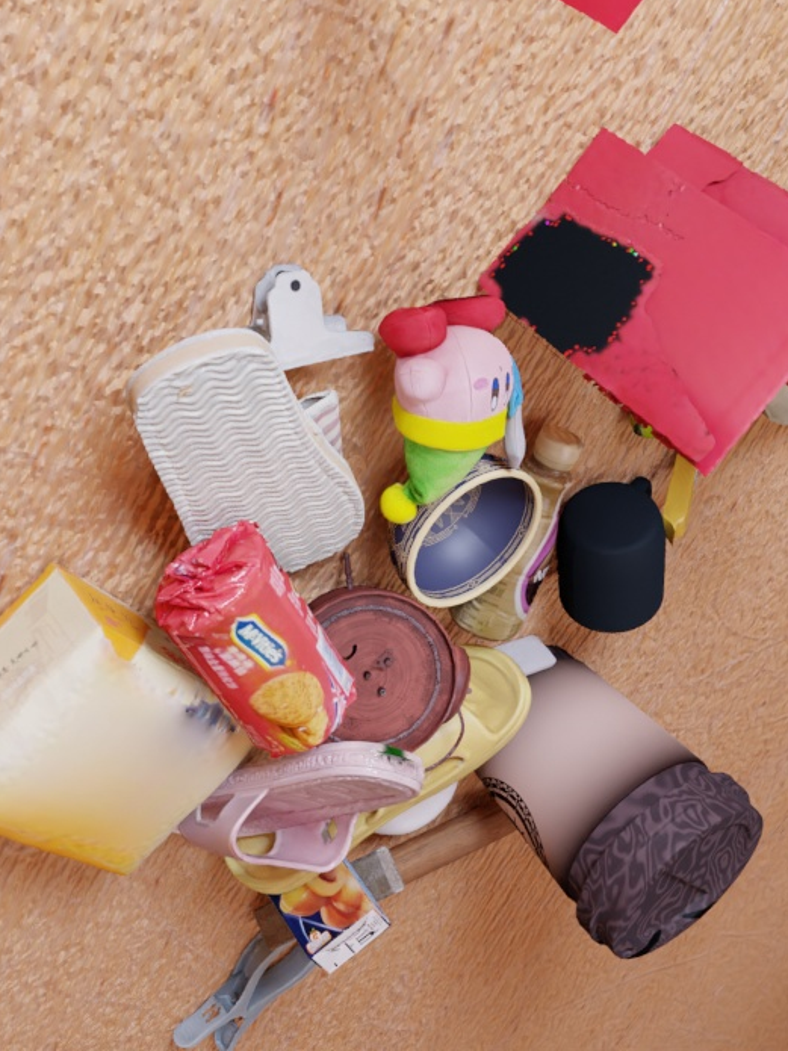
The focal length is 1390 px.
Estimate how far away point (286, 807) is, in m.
0.898
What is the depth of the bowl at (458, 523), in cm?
95.1
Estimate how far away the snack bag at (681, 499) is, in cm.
112.5
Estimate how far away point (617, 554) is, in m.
1.058
